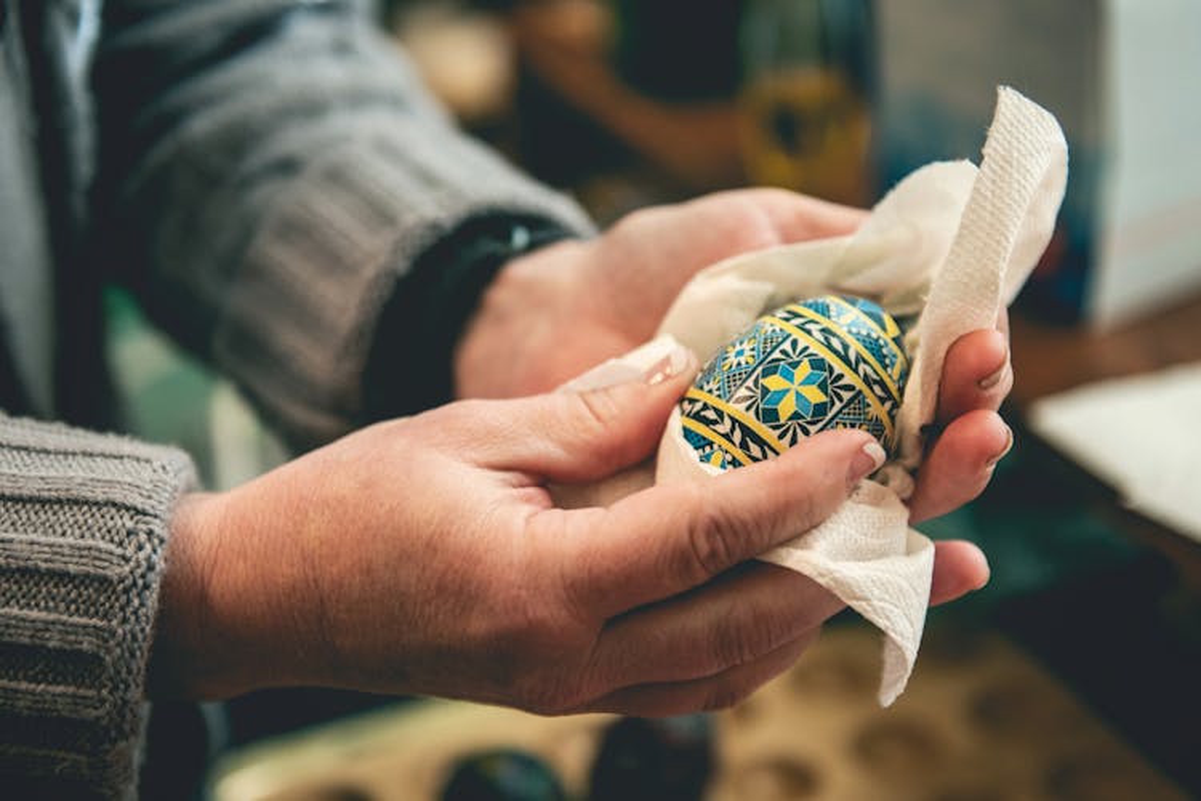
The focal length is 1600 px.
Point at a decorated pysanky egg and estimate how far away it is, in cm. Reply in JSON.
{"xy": [798, 382], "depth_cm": 38.4}
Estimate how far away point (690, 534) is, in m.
0.364
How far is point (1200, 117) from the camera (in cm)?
52.9
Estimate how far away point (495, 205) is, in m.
0.509
